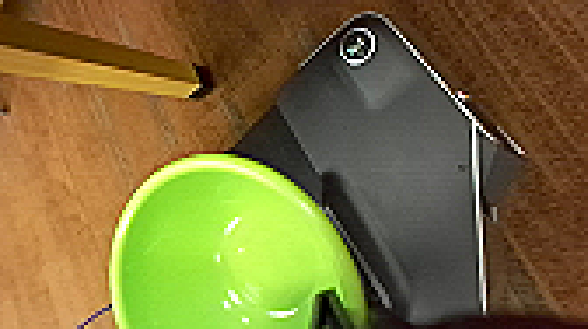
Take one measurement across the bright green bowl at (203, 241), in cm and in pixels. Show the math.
Physical span ≈ 10.1 cm
Edge pixels: (113, 241), (341, 241)
Span in pixels = 341 - 113 = 228 px
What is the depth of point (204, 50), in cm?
99.9
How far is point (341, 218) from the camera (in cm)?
47.5
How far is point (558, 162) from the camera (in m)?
0.576
